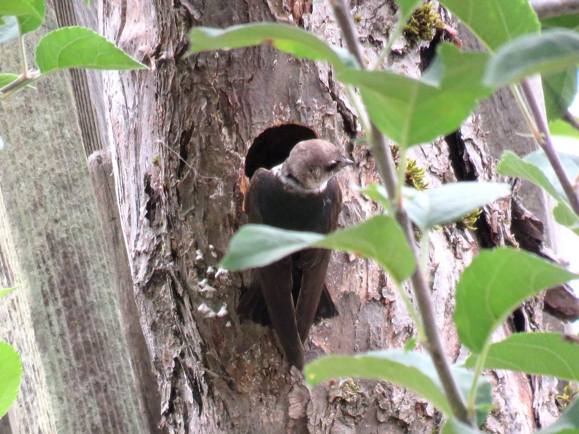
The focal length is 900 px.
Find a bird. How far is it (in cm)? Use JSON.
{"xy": [302, 269], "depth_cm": 47.8}
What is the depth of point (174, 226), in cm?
49.3
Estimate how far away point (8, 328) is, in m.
0.417
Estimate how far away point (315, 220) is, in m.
0.498
